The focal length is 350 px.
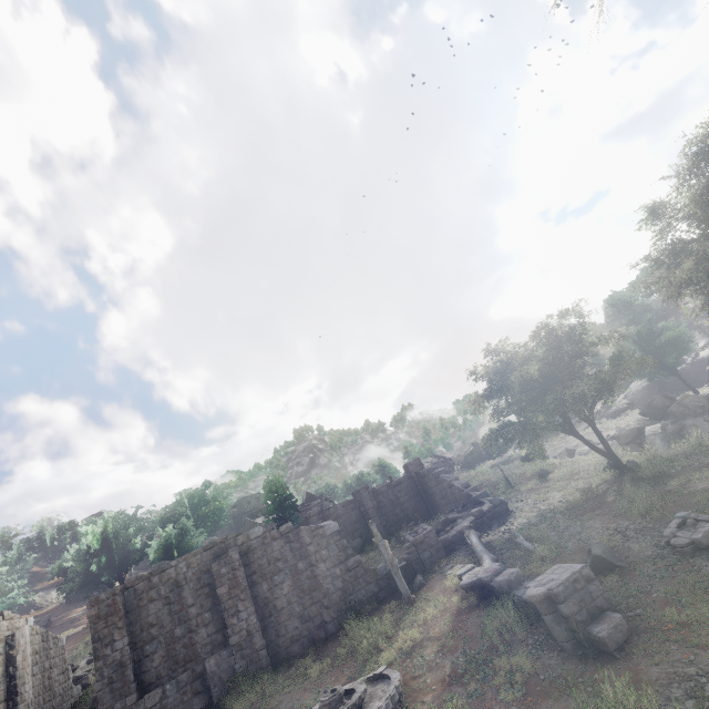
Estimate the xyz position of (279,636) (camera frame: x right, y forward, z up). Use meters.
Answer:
(-3.36, 15.93, -12.67)

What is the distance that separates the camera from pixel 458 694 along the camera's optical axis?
9.40m

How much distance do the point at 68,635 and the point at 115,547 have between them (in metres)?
9.74

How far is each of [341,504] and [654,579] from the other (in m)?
20.8

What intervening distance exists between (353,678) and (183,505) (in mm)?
51610

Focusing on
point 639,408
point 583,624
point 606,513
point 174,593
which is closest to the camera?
point 583,624

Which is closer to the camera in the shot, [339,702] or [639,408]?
[339,702]

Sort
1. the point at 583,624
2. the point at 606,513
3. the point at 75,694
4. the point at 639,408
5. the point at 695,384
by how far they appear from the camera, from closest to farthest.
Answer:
the point at 583,624, the point at 606,513, the point at 75,694, the point at 695,384, the point at 639,408

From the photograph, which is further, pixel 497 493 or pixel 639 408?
pixel 639 408

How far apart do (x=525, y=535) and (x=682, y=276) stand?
12.6 meters

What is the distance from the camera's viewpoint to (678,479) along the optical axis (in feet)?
48.7

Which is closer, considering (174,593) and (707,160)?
(707,160)

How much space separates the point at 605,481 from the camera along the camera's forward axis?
1830 centimetres

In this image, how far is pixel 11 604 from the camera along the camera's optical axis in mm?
54312

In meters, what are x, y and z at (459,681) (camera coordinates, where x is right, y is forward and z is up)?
(2.90, 9.83, -9.08)

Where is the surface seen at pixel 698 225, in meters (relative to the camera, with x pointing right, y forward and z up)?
(15.08, 15.54, 5.66)

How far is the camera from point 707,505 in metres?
12.1

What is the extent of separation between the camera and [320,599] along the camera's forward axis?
1680 centimetres

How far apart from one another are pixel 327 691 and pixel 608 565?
9.54m

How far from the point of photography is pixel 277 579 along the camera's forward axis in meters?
17.0

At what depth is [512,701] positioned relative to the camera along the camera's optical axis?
27.5 ft

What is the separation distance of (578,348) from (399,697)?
18502mm

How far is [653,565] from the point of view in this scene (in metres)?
10.7
